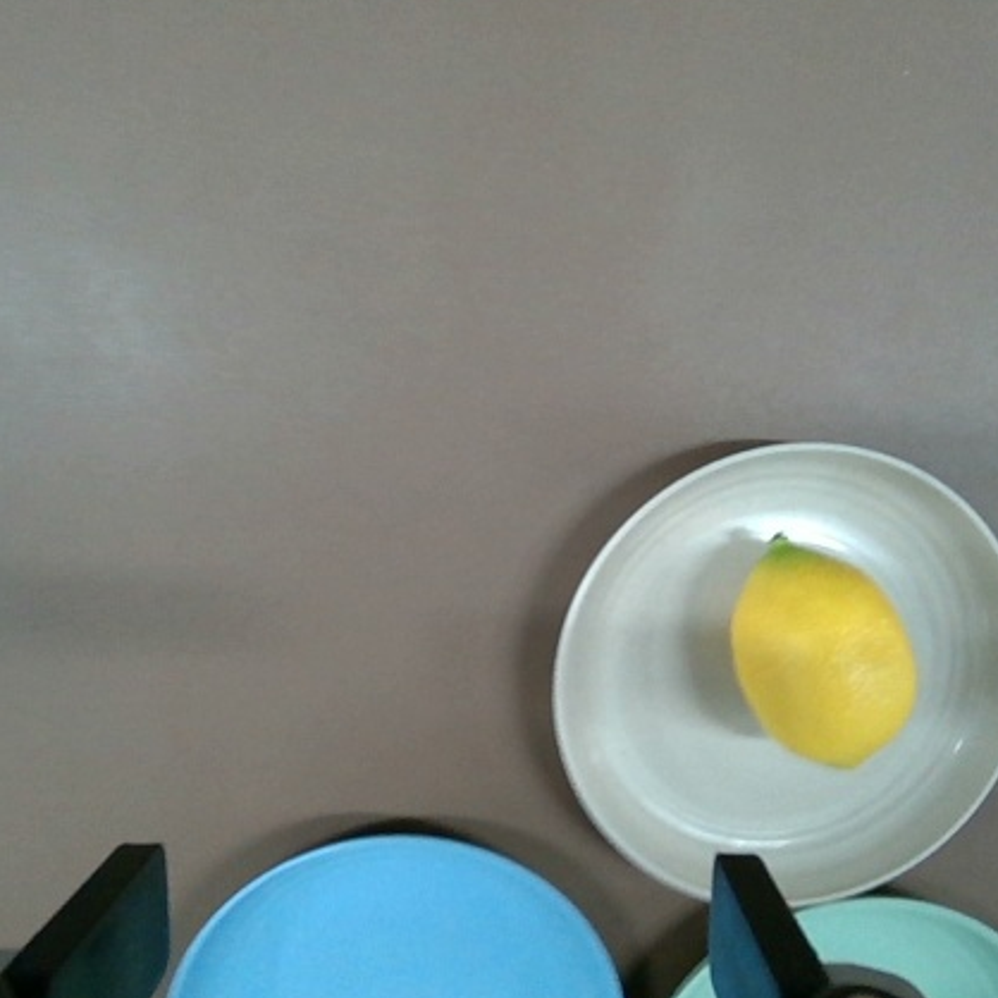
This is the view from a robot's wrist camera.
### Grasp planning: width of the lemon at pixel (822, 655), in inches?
2.8 inches

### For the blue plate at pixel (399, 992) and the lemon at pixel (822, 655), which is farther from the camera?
The blue plate

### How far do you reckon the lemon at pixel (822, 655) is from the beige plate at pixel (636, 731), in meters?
0.092 meters

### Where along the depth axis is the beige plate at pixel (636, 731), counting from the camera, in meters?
0.394 meters

